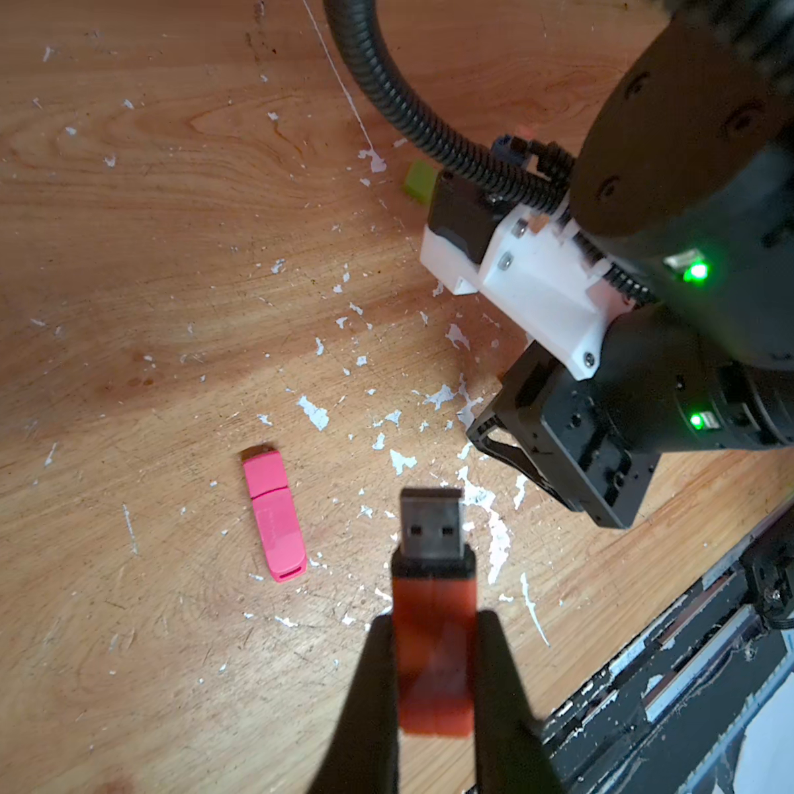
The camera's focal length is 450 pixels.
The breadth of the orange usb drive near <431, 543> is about 0.6 inches.
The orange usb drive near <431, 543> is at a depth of 3.3 inches.
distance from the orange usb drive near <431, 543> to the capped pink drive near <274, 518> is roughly 6.3 inches
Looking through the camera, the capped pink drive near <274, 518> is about 8.6 inches away.
